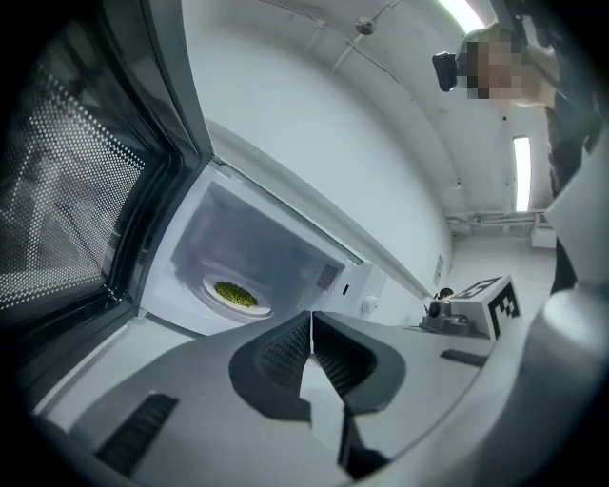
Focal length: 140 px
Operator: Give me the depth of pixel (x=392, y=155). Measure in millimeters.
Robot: 1420
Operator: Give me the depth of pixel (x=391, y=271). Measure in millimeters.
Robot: 1603
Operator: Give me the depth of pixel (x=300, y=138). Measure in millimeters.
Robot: 960
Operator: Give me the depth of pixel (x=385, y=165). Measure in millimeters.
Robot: 1360
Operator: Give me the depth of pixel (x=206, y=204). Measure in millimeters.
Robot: 296
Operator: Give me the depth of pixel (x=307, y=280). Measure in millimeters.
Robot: 361
